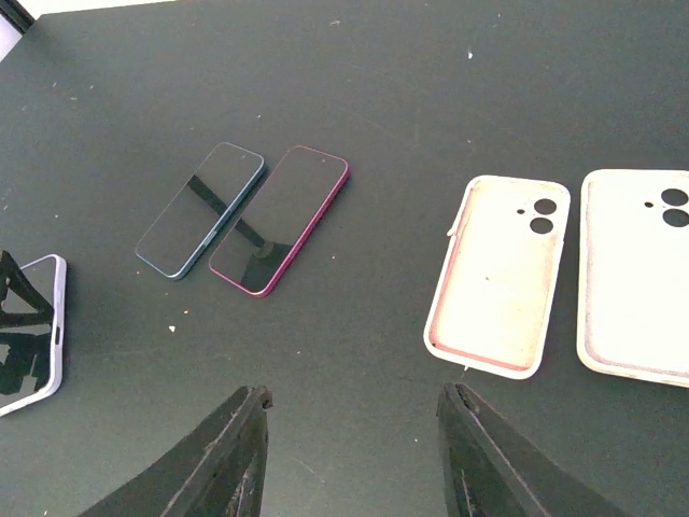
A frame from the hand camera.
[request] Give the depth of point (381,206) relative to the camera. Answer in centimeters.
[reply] 36 cm
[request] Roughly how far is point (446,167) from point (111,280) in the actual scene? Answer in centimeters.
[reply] 33 cm
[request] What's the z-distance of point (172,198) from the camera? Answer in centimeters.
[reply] 44 cm
